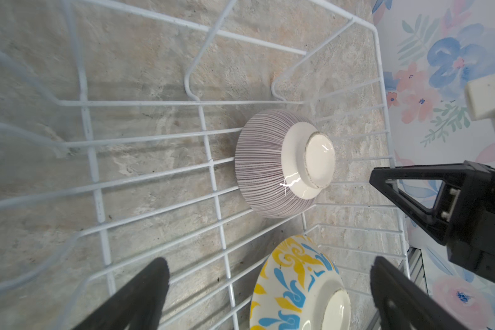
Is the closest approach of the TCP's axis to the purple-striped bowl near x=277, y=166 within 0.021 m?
yes
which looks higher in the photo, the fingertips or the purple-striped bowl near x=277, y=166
The purple-striped bowl near x=277, y=166 is higher in the photo.
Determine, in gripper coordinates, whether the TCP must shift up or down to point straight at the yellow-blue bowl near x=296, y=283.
Move down.
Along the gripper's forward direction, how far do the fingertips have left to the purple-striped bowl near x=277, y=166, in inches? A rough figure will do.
Looks like 4 in.
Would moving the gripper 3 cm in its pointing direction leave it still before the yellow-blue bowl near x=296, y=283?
yes
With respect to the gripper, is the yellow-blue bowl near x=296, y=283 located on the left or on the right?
Right, judging by the image.
